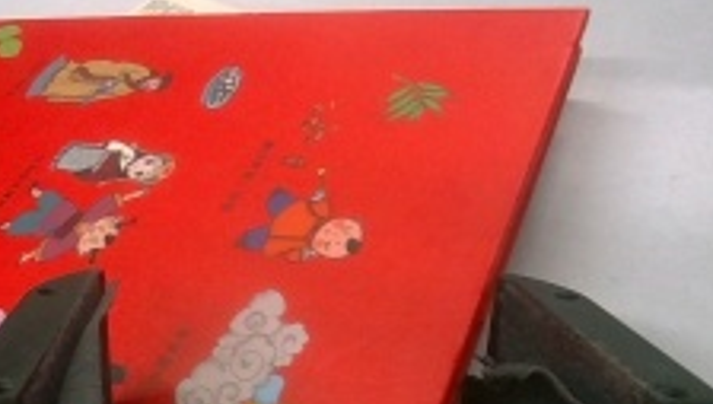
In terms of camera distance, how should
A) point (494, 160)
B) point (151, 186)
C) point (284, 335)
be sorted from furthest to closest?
1. point (151, 186)
2. point (494, 160)
3. point (284, 335)

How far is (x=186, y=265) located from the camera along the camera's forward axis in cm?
11.3

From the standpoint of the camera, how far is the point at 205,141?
5.90 inches

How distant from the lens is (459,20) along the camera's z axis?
16.4 cm

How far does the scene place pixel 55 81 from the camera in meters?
0.184

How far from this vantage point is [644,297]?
5.08 inches

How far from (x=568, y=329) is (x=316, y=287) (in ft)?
0.114

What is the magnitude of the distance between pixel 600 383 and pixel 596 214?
0.074 metres

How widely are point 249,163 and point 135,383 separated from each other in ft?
0.184

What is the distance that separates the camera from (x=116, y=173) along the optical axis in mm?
149

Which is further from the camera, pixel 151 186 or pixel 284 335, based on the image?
pixel 151 186

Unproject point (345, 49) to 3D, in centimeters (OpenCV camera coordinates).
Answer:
(-0.3, -3.5, 16.8)

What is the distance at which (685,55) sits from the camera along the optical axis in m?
0.169

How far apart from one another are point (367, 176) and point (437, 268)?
0.028m

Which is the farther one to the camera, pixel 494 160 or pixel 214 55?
pixel 214 55

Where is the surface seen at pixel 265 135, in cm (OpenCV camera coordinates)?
(-1.9, -1.4, 14.5)

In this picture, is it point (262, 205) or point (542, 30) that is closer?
point (262, 205)

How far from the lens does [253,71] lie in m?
0.169

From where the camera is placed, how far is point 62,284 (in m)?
0.084

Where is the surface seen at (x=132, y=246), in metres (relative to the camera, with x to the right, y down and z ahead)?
(-0.041, 0.008, 0.123)

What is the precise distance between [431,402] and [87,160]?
0.107 metres

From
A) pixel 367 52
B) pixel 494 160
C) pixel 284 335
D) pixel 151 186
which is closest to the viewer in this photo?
pixel 284 335

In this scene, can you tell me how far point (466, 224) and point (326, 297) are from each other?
0.075 feet
